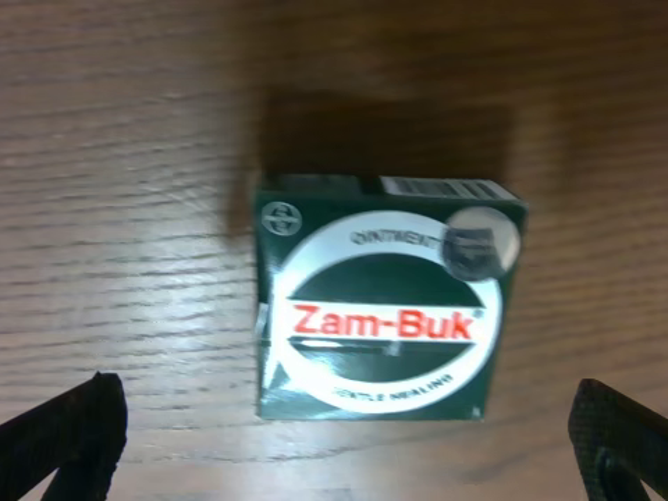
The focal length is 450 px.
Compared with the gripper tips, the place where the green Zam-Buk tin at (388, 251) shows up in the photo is higher.
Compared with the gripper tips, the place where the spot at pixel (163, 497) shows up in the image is lower.
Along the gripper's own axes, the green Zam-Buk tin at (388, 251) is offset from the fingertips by 10 millimeters right, 29 millimeters up and 20 millimeters forward.
